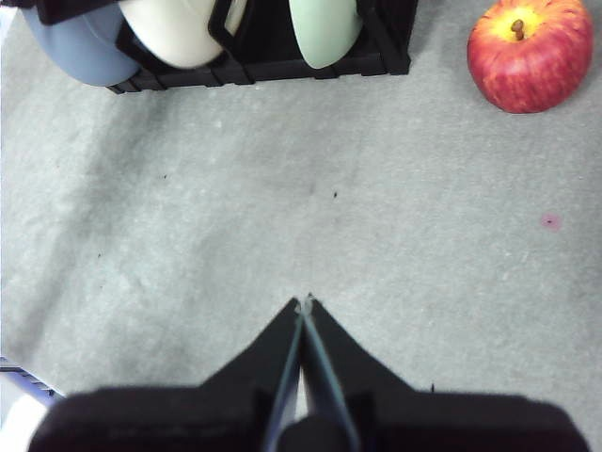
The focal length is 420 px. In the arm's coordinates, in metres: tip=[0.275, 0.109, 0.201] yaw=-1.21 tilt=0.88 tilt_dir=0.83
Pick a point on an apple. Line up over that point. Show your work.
Apple: at (530, 46)
Going straight down, the gripper lands at: (439, 356)
Offset right in the image ≈ 0.086 m
Offset up in the image ≈ 0.168 m
Image right, in the arm's axes = (cos(yaw), sin(yaw)) = (cos(-1.21), sin(-1.21)) = (0.353, -0.936)
Image up, in the arm's axes = (-sin(yaw), cos(yaw)) = (0.936, 0.353)
Move = offset right × image right + offset up × image up = 0.086 × (0.353, -0.936) + 0.168 × (0.936, 0.353) = (0.188, -0.021) m
New position = tip + move = (0.275, 0.109) + (0.188, -0.021) = (0.463, 0.088) m
Distance to move = √(0.188² + (-0.021)²) = 0.189 m
Lined up before moving (within 0.02 m)? 0.189 ≥ 0.02, so no
